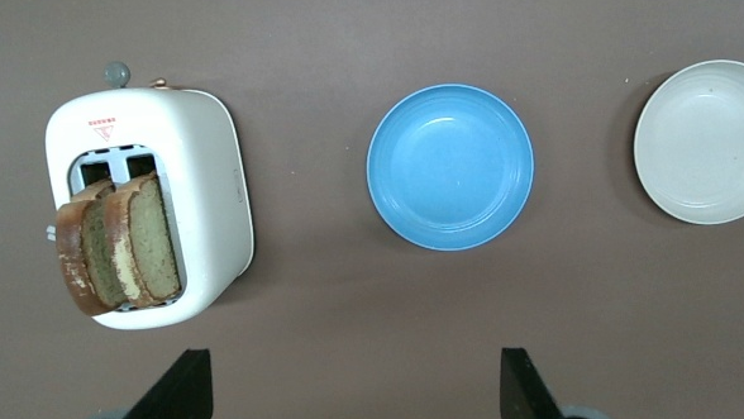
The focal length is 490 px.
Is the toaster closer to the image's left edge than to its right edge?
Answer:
Yes
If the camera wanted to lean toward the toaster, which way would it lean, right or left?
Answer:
Left
